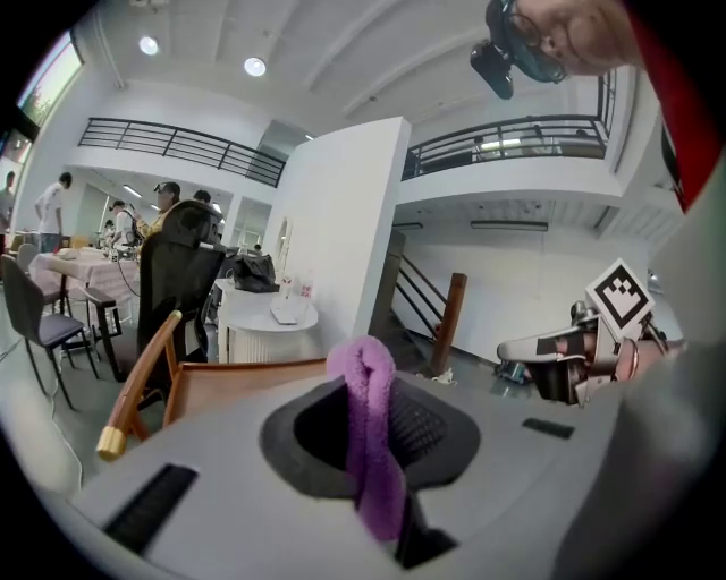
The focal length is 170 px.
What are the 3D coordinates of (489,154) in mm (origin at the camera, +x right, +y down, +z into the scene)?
(1649, -1794, 1594)

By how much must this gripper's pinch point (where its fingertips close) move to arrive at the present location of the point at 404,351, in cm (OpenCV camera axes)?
(43.1, 62.7, 167.9)

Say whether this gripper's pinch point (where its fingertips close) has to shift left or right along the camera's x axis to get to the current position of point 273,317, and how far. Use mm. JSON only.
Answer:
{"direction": "left", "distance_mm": 347}

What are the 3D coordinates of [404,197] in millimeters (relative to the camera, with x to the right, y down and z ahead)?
(581, -1347, 2273)

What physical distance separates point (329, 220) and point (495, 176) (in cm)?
188.5

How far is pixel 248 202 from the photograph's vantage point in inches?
118.93

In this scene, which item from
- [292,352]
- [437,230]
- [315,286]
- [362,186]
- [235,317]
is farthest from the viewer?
[437,230]

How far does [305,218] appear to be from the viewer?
1464mm

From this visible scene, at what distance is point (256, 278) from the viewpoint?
3.043 ft

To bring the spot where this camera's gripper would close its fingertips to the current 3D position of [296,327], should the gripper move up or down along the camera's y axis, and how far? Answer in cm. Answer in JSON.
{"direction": "down", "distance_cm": 7.8}

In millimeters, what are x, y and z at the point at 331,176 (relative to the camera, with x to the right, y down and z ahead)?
(-263, -924, 1220)

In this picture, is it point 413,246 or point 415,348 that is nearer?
point 415,348

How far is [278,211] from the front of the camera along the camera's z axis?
253.4 centimetres

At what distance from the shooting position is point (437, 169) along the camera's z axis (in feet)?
7.01

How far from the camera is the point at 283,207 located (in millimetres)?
2295

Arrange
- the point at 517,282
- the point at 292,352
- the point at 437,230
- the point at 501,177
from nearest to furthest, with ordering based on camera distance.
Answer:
the point at 292,352
the point at 501,177
the point at 517,282
the point at 437,230

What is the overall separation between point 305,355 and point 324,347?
0.28 m

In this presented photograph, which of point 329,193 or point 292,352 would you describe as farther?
point 329,193

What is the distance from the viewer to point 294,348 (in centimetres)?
63.0

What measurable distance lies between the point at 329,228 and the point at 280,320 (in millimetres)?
749

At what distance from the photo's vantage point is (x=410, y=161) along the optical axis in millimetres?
2459

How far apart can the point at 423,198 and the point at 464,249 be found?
126.1 cm

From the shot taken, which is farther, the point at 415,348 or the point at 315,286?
the point at 415,348

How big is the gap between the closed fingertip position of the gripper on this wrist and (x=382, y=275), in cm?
73.9

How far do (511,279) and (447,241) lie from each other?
1271mm

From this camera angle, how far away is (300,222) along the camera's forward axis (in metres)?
1.57

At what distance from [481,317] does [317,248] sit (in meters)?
2.68
